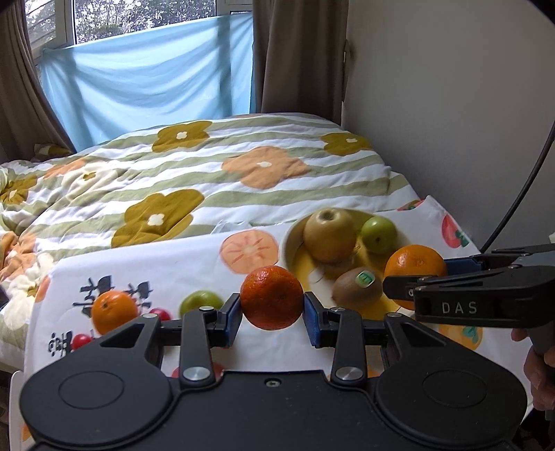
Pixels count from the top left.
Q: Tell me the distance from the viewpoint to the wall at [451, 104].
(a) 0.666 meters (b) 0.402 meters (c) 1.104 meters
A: (a)
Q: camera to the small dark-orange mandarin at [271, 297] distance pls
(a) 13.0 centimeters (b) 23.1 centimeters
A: (a)
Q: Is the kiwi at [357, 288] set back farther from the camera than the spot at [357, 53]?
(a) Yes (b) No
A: (b)
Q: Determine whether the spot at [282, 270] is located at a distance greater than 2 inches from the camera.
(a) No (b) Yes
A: (b)
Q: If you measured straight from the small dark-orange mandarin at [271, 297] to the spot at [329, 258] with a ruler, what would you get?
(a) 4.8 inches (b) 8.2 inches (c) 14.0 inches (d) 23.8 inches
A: (b)
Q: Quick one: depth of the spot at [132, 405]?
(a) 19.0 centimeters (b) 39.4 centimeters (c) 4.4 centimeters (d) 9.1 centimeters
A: (c)
